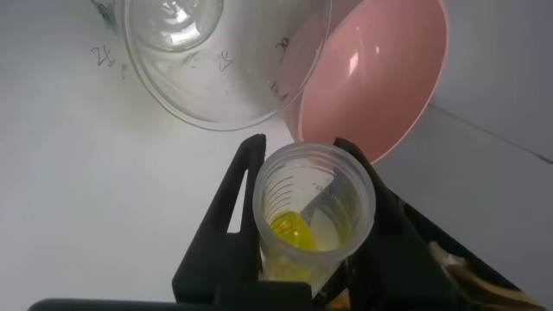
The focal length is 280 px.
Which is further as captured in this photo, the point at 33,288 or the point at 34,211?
the point at 33,288

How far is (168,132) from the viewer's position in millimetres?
223

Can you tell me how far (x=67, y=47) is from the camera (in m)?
0.161

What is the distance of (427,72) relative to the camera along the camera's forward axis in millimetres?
248

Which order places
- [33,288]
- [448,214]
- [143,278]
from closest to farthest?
1. [33,288]
2. [143,278]
3. [448,214]

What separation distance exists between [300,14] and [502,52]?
7.78 inches

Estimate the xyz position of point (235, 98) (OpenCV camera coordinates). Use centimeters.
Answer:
(-3.3, -5.1, 23.7)

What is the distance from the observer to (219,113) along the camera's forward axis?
23.8 centimetres

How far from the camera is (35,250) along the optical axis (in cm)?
21.7

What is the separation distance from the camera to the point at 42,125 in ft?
0.575

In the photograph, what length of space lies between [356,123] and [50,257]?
0.971 feet

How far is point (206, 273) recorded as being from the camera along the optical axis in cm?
6.8

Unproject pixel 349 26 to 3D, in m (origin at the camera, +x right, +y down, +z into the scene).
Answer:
(0.062, -0.110, 0.231)

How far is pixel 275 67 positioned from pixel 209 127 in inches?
2.99

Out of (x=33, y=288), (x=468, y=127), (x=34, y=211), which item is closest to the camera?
(x=34, y=211)

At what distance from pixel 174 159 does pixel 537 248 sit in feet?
1.544

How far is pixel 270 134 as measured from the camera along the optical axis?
280mm

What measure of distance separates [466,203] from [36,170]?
57.1cm

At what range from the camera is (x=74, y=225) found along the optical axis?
22.2cm

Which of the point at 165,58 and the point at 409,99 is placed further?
the point at 409,99

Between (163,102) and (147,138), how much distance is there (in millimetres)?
32

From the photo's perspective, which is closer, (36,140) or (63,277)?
(36,140)

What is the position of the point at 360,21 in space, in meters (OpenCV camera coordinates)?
(0.070, -0.112, 0.228)
